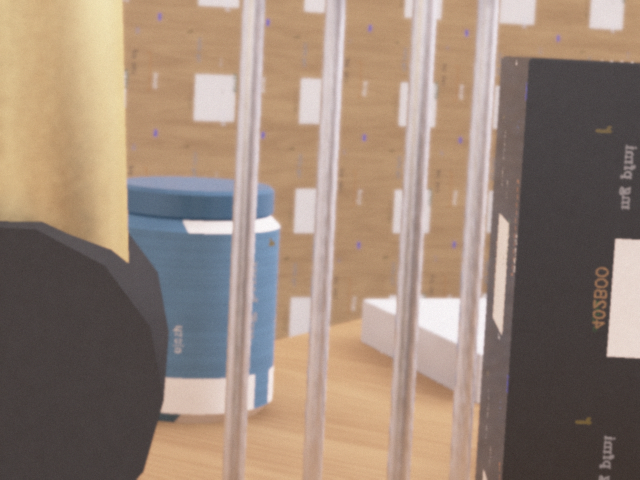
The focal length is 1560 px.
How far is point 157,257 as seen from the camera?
76.4 cm

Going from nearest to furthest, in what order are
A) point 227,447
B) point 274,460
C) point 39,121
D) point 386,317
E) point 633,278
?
point 633,278, point 39,121, point 227,447, point 274,460, point 386,317

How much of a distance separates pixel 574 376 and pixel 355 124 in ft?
10.963

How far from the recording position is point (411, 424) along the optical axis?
568mm

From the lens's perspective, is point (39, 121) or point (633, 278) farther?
point (39, 121)

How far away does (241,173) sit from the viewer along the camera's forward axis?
1.897ft

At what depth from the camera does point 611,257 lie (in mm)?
363

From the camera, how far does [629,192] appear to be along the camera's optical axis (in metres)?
0.361

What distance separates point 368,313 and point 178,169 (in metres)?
2.568

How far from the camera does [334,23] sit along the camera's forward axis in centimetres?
65.1

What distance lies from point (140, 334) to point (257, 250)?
39.6 cm

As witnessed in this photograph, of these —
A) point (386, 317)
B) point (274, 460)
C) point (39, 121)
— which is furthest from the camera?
point (386, 317)

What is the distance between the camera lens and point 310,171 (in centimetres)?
366.5

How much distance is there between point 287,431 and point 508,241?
1.326 ft

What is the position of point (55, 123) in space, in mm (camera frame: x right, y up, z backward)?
(-66, 29, -391)

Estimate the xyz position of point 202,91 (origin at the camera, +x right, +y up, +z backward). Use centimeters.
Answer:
(-26.6, 33.6, -353.4)

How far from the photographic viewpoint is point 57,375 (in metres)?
0.381

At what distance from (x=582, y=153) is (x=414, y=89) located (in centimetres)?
19.5

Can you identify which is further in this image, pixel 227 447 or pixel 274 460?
pixel 274 460

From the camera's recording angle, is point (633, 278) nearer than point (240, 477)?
Yes

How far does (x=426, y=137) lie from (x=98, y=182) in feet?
0.591

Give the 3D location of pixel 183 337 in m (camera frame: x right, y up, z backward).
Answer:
(-0.067, -0.048, -0.766)

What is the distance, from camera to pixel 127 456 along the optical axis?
0.385 metres
